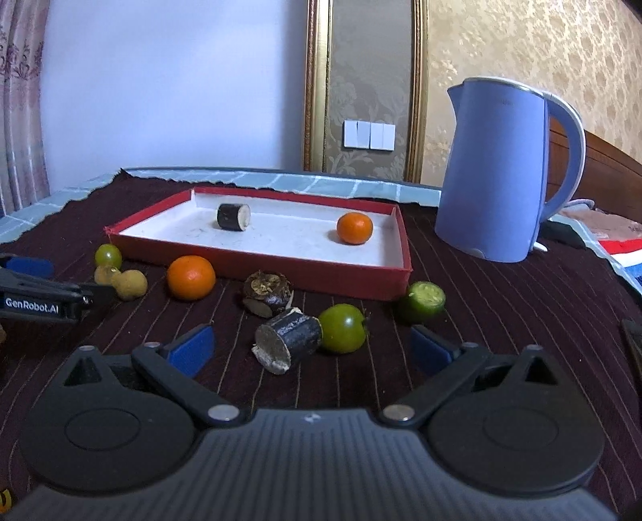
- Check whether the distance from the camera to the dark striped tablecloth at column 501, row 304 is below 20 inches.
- yep
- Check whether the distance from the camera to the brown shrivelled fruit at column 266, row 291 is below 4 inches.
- nope
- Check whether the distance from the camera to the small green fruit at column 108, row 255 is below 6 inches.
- nope
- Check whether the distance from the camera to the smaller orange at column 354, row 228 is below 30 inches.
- yep
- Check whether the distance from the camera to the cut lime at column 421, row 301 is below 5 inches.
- nope
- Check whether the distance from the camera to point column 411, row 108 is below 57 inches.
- yep
